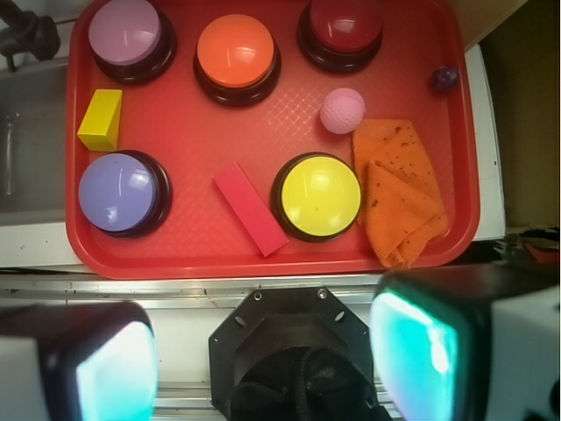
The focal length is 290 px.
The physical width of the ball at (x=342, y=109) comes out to 3.7 centimeters.
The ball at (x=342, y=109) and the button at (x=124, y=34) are 21.0 centimeters apart.
